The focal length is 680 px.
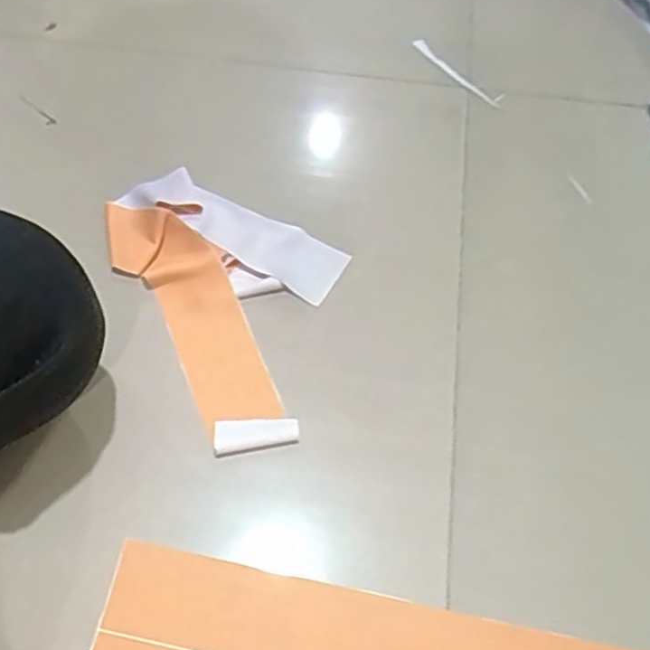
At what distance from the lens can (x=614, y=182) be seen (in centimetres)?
62.1

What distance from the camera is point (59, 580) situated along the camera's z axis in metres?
0.42

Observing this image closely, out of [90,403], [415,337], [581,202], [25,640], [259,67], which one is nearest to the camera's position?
[25,640]

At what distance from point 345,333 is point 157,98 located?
352 mm

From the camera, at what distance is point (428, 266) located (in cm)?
58.6

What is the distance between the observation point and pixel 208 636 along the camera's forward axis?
408mm

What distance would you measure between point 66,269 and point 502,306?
0.33 metres

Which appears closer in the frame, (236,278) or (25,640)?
(25,640)

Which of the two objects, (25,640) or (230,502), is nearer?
(25,640)

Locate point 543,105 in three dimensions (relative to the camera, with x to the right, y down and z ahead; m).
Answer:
(0.209, -0.210, 0.703)

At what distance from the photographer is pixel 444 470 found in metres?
0.50

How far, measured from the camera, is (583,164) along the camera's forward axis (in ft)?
2.04

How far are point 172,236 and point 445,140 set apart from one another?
278 millimetres

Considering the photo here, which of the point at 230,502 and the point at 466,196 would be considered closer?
the point at 230,502

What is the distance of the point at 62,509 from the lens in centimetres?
44.7

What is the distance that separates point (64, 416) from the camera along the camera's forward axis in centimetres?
47.7

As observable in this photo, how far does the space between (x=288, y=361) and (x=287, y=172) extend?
24.1cm

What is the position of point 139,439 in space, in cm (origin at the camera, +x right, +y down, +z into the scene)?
(-13.9, 8.6, 49.4)

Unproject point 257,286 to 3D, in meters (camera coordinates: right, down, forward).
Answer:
(-0.057, -0.032, 0.565)

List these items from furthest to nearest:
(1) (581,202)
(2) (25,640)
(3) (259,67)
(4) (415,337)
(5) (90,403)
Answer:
(3) (259,67), (1) (581,202), (4) (415,337), (5) (90,403), (2) (25,640)

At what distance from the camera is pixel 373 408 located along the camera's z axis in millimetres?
527

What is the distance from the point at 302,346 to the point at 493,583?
0.23m

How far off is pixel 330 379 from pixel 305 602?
17.8 cm
